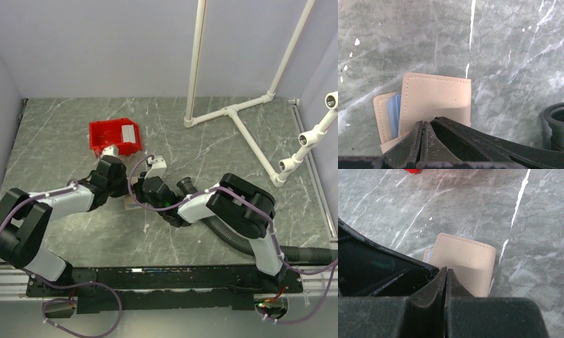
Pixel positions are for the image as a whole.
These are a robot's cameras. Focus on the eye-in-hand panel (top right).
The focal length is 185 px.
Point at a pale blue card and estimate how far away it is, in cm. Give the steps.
Location: (394, 111)
Edge pixels: (391, 137), (394, 95)
Span in pixels = sqrt((394 - 391)^2 + (137 - 95)^2) = 42 px
Actual span ≈ 3.6 cm
Distance = focal length * actual span / span in pixels = 185 * 3.6 / 42 = 15.9 cm
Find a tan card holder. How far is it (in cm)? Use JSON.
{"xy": [435, 99], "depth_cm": 16.0}
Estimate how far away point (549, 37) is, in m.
0.220
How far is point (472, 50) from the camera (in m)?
0.177
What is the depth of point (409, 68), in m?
0.155
